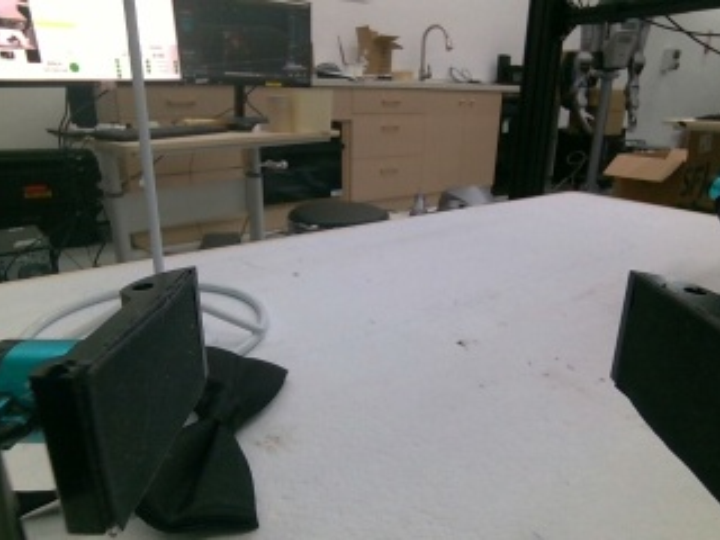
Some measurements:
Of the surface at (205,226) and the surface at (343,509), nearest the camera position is the surface at (343,509).
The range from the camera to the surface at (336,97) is 2.8 metres.
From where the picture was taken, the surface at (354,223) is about 1.4 metres away.
